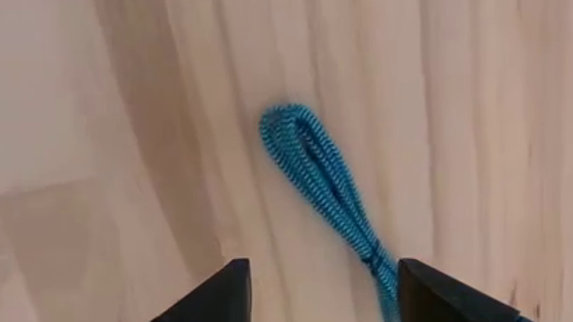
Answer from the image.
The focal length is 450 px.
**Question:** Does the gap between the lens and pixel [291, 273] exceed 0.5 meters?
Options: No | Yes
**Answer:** No

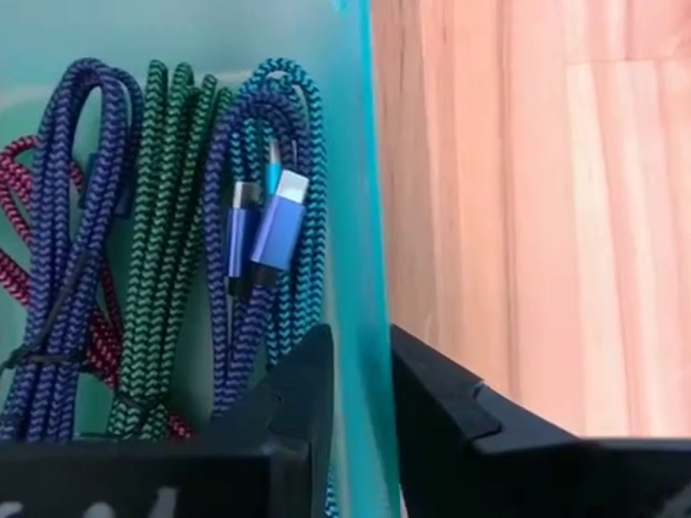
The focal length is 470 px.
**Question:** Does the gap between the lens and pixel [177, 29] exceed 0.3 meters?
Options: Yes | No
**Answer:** No

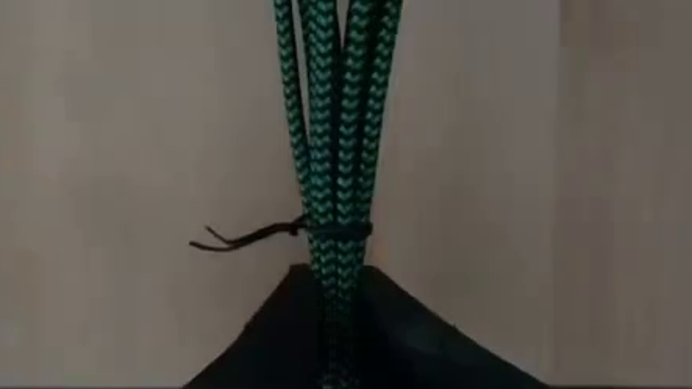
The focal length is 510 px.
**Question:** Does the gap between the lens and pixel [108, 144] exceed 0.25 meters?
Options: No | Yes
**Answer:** No

